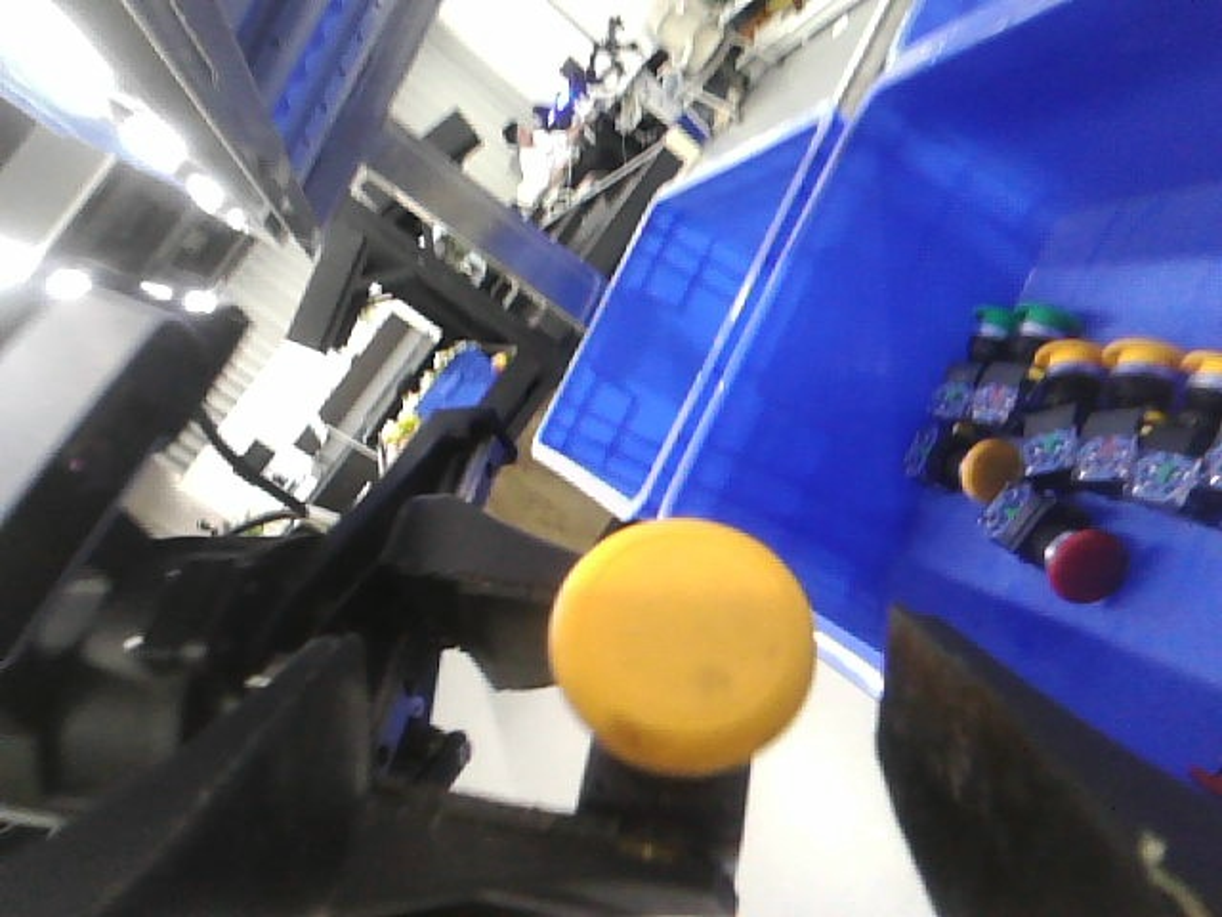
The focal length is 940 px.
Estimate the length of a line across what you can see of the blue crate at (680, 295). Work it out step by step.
Physical size ≈ 31.5 cm
Opposite edges: (585, 490), (756, 146)
Size in the image = √((756 − 585)² + (490 − 146)²) = 384 px
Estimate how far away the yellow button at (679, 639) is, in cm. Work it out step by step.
Physical size ≈ 3.6 cm
Opposite edges: (598, 547), (769, 740)
Size in the image = √((769 − 598)² + (740 − 547)²) = 258 px
Distance = focal length × physical size / size in the image = 940 × 3.6 / 258 = 13.1 cm
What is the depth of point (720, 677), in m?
0.128
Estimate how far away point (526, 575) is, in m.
0.186
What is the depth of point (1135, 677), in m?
0.429
